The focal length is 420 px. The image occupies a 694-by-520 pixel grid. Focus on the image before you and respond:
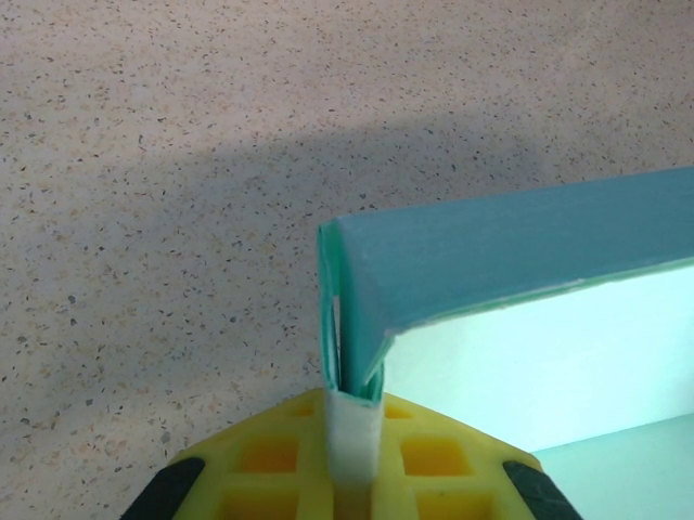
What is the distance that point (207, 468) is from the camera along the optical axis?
6.1 cm

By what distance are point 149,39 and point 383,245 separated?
11.72 inches

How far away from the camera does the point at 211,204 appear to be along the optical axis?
24.6 centimetres

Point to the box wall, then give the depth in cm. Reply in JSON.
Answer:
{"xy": [521, 244], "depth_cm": 6.7}

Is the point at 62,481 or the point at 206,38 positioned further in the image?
the point at 206,38

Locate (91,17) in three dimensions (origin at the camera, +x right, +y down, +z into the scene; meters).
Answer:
(-0.173, -0.164, 0.283)

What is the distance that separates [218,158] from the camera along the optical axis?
259 mm

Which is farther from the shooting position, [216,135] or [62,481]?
[216,135]

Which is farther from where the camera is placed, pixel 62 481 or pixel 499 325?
pixel 62 481

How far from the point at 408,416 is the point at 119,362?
6.95 inches

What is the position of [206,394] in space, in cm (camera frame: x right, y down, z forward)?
(-6.9, 6.6, 20.5)

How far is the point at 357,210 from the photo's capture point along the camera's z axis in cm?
26.3

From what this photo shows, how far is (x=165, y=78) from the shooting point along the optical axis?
0.901 feet

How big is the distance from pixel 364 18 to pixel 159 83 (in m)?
0.169

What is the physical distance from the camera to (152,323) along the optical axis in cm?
21.3

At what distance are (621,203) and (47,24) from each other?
34.6cm

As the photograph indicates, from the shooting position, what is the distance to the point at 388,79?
1.030ft

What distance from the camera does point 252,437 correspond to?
7.0 centimetres
